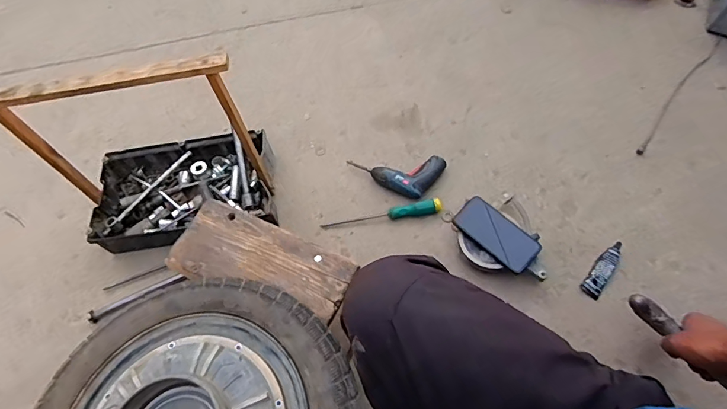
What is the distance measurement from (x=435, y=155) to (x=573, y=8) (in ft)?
1.95

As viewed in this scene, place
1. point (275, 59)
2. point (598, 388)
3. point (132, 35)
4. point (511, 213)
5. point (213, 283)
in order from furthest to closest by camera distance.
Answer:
point (132, 35), point (275, 59), point (511, 213), point (213, 283), point (598, 388)

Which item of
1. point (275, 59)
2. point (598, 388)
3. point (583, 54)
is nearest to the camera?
point (598, 388)

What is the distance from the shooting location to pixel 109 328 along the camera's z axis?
0.51m

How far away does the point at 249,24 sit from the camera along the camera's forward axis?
1.26 meters

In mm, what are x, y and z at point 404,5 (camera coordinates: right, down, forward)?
(116, -553, 1207)

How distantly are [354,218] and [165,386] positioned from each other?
1.769 feet

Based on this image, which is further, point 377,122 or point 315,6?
point 315,6

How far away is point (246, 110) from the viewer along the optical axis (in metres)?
1.08

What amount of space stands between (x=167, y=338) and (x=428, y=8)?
105.1 cm

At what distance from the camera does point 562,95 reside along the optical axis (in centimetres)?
101.5

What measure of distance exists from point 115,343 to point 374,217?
1.757 ft

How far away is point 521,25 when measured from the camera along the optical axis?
1.14 metres

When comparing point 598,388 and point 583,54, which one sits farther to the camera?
point 583,54

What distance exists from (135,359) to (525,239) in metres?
0.65

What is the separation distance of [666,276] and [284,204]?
30.01 inches

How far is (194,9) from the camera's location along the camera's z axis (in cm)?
132.7

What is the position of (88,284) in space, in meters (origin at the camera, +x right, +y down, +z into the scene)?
(-0.559, 0.164, 0.888)

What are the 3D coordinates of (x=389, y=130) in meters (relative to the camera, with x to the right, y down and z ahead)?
(0.063, -0.177, 1.039)

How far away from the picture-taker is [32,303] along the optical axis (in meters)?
0.87

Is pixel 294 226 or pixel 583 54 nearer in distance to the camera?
pixel 294 226

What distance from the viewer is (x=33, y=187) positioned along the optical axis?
1029 mm

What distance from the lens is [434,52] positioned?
112.4 cm
